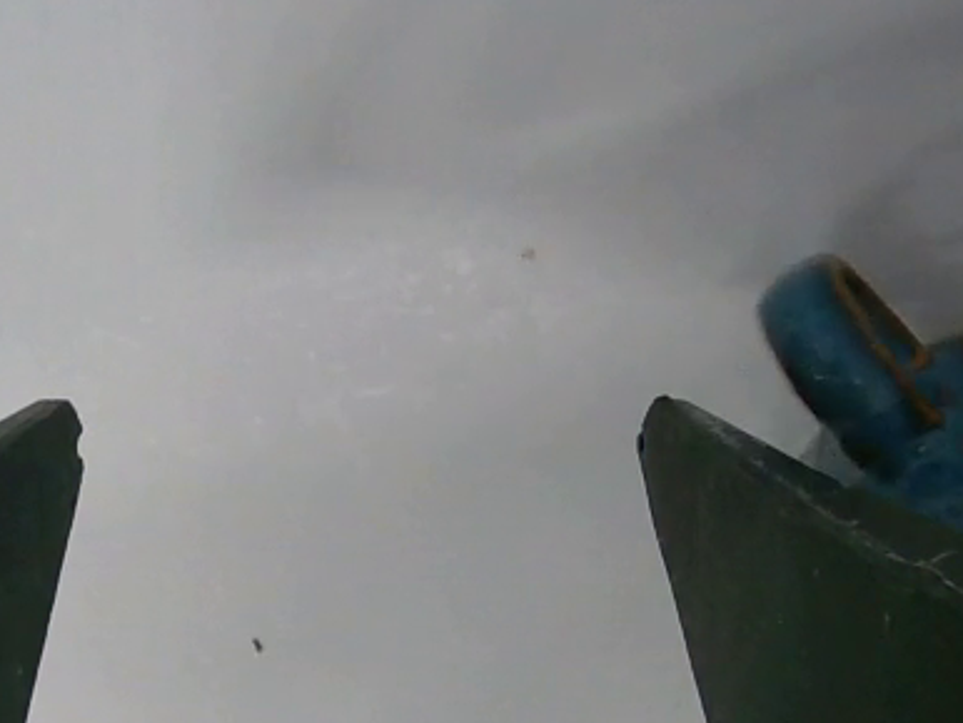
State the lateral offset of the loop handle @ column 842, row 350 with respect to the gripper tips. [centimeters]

Right by 7.1 centimeters

